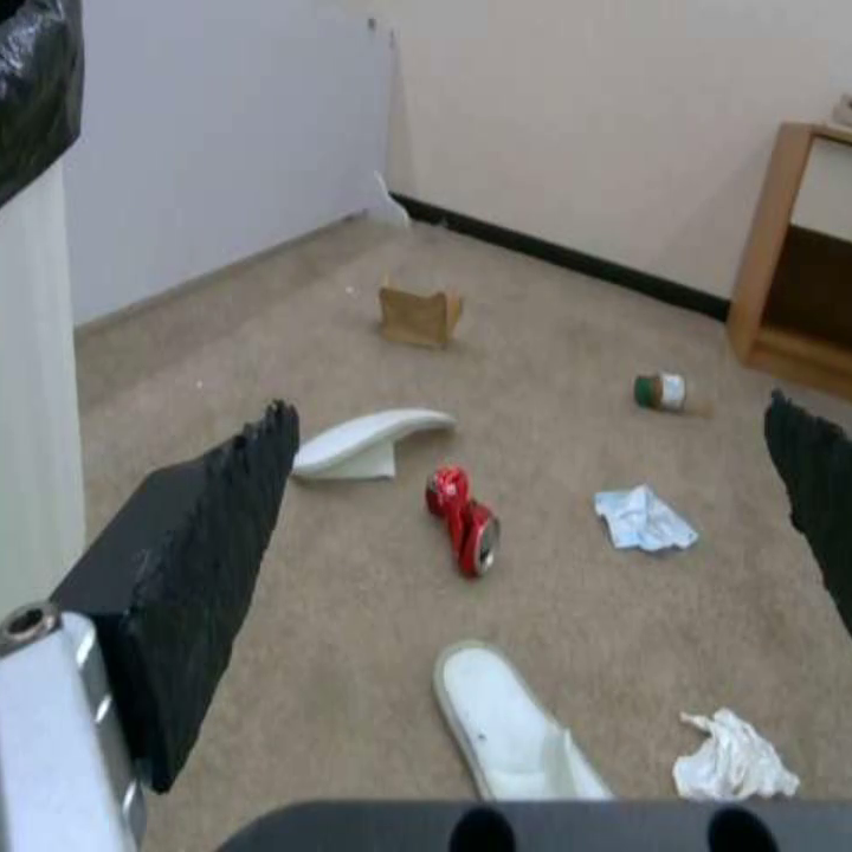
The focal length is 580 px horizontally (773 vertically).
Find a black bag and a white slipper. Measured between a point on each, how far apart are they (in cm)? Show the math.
Black bag: pixel (0, 60), depth ≈ 17.9 cm
White slipper: pixel (521, 755), depth ≈ 47.7 cm
Difference in the image plane ≈ 34.2 cm
Depth difference = 47.7 − 17.9 = 29.8 cm
Distance = √(difference in the image plane² + depth difference²) = √(34.2² + 29.8²) = 45.4 cm
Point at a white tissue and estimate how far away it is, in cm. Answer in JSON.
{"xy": [639, 522], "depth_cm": 79.4}
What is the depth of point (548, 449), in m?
0.933
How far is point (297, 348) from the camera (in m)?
1.017
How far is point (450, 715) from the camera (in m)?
0.510
